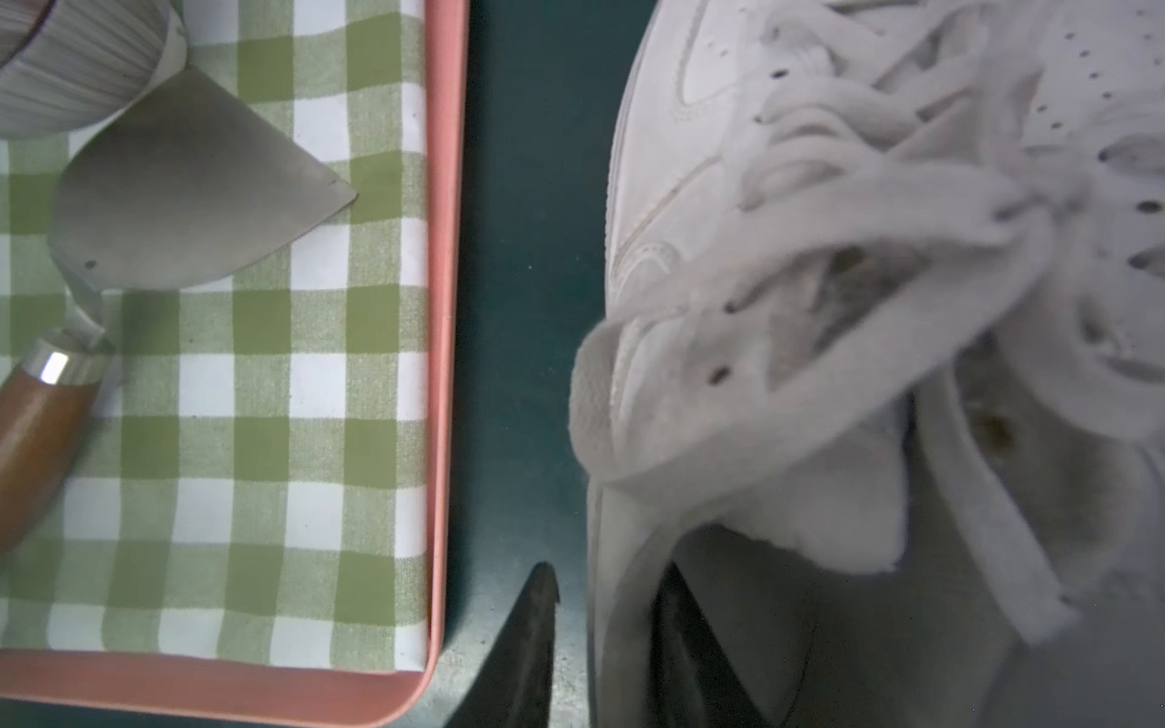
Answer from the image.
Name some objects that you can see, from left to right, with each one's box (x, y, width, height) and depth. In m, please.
green checkered cloth: [0, 0, 429, 671], 0.162 m
pink tray: [0, 0, 468, 726], 0.165 m

